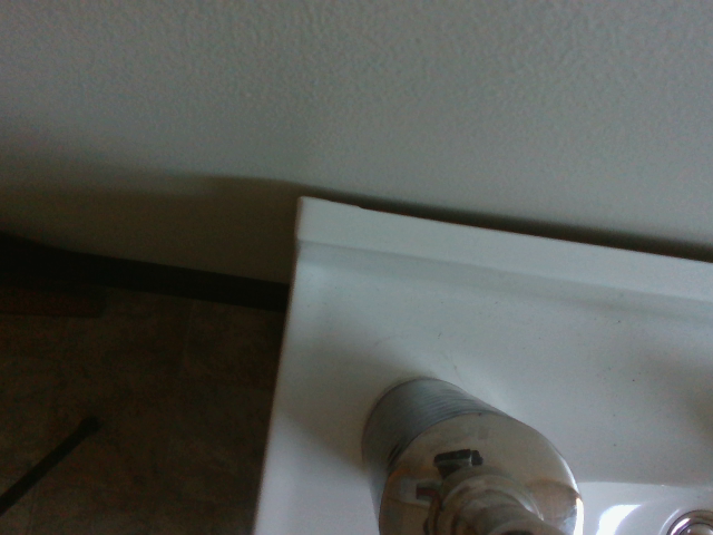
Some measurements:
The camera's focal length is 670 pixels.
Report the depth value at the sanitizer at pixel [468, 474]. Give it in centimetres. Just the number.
19.0
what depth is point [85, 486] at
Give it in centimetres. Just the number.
115.7
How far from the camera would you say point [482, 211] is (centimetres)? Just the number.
29.3
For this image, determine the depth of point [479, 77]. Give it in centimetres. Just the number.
15.8
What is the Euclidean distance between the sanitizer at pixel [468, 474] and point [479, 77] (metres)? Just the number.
0.108
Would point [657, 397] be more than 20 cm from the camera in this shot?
Yes.
